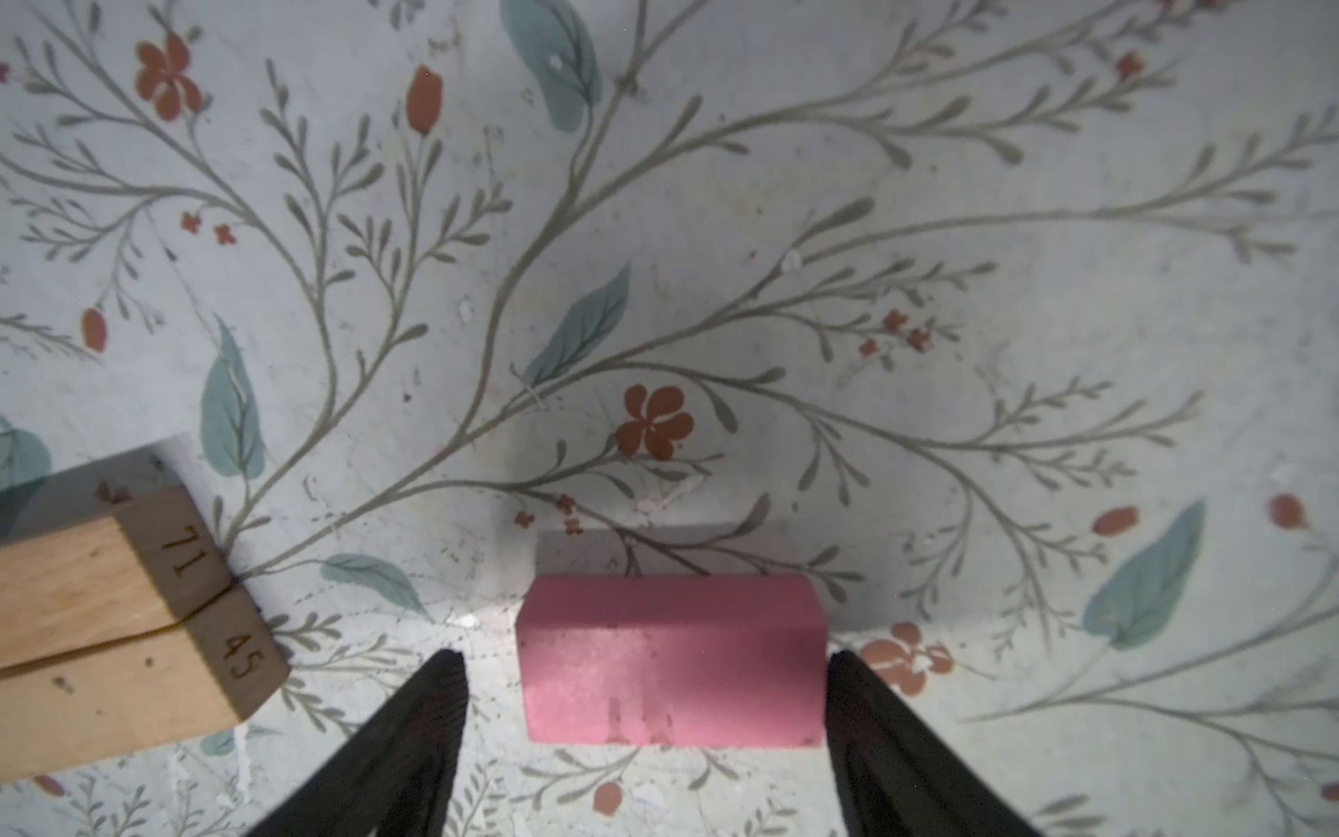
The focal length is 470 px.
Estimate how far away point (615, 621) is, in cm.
9.1
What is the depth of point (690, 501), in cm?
9.9
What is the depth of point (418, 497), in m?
0.103
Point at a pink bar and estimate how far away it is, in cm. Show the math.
Position in the image: (685, 660)
Edges: (519, 661), (825, 661)
Apparent size = 825 - 519 = 306 px
Physical size ~ 5.9 cm
Distance from the camera = focal length * physical size / apparent size = 470 * 5.9 / 306 = 9.1 cm
